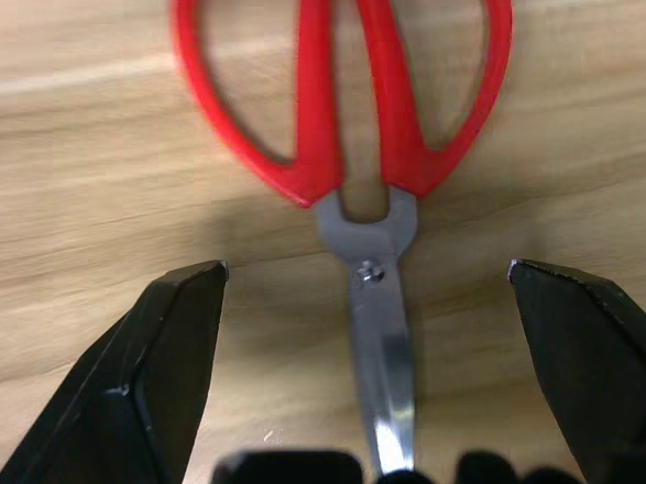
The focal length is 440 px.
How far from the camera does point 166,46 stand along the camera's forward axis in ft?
0.382

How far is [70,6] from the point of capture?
11.7cm

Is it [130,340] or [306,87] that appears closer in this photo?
[130,340]

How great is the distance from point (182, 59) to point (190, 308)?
70mm

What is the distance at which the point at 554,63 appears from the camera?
118 millimetres

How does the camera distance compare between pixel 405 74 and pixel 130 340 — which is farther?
pixel 405 74

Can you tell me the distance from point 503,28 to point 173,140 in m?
0.093

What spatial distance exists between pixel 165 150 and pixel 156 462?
0.249 feet

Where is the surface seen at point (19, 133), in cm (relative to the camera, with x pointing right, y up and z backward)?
(-8.0, 2.9, -11.4)

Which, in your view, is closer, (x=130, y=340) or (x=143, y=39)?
(x=130, y=340)

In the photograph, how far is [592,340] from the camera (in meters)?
0.073

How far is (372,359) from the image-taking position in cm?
10.3

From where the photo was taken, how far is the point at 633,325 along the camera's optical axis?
0.068 metres

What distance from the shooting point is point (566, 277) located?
8.2cm

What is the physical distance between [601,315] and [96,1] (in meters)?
0.141

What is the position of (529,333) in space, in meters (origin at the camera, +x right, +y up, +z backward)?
(0.045, -0.020, -0.092)

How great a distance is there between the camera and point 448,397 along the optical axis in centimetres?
10.5

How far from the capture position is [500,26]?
0.374 feet

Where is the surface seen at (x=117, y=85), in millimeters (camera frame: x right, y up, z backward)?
(-55, 42, -115)

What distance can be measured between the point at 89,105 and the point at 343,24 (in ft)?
0.234

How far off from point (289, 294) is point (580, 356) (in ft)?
0.211
